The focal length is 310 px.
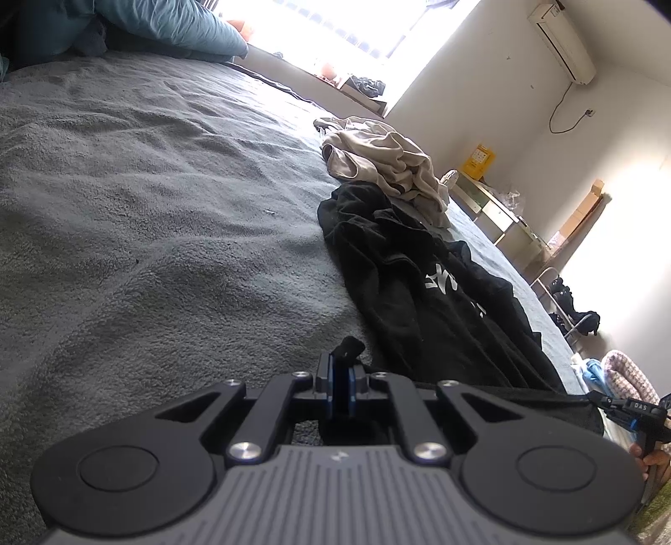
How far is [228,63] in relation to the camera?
0.950 meters

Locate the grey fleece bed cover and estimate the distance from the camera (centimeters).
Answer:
(147, 201), 18.6 centimeters

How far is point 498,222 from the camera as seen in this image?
1816 millimetres

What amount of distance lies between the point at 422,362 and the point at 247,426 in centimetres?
17.3

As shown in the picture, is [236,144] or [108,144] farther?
[236,144]

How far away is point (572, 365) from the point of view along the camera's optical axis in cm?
55.1

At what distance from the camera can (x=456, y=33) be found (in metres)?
1.556

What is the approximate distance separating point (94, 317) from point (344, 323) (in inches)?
6.08

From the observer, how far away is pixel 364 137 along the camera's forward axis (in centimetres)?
63.9

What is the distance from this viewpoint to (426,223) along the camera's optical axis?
0.633 metres

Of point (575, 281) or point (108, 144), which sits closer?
point (108, 144)

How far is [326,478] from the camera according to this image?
0.054 m

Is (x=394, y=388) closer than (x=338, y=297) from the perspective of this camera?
Yes

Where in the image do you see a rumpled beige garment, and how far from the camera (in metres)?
(386, 164), 0.582 metres

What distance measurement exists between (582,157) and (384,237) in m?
2.466

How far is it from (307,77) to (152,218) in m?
2.062

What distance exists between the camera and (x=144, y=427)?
6.2 cm

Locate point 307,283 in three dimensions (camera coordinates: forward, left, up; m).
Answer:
(0.228, 0.022, 0.003)

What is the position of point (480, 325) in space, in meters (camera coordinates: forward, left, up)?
(0.326, -0.161, -0.043)
